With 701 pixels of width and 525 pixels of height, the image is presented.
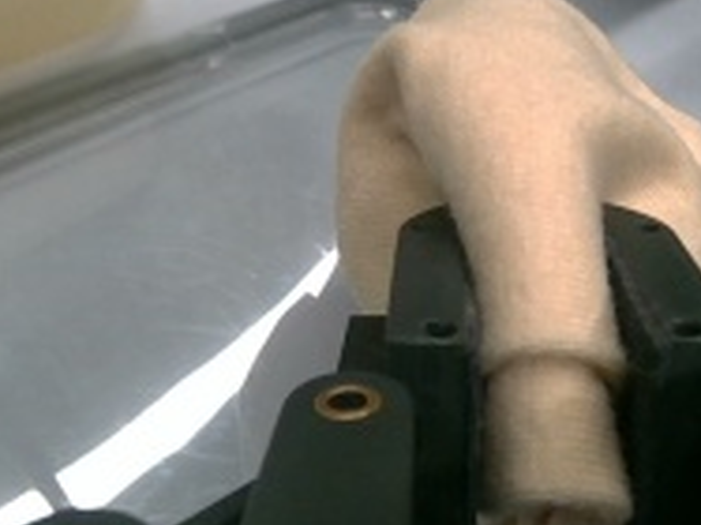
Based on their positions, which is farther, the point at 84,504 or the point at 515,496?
the point at 84,504

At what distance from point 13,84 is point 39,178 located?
2.4cm

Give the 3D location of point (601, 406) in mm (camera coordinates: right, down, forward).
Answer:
(23, 13, 71)

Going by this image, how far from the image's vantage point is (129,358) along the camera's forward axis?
0.503ft

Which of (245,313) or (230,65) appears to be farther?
(230,65)

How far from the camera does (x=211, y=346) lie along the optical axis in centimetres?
15.7

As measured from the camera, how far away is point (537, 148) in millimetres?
78

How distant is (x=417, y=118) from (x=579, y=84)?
18 mm

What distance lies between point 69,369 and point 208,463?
30 mm

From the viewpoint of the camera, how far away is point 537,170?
0.254 feet

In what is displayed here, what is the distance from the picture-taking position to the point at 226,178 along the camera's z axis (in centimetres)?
17.7

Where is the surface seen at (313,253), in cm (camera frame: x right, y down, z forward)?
(-0.7, -0.2, 17.2)

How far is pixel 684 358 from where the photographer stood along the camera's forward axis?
6.5 centimetres

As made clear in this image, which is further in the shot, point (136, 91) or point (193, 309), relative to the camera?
point (136, 91)

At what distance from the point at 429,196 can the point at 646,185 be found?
25mm

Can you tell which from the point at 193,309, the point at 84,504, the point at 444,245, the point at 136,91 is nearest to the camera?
the point at 444,245

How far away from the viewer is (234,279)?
166 mm

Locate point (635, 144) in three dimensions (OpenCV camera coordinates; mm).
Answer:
(32, -13, 89)

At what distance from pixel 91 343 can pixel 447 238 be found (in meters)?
0.09

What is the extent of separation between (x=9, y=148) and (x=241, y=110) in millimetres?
48

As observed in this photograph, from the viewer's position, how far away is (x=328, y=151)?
186 millimetres

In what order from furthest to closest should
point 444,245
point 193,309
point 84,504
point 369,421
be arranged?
1. point 193,309
2. point 84,504
3. point 444,245
4. point 369,421

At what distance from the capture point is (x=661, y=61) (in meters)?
0.23
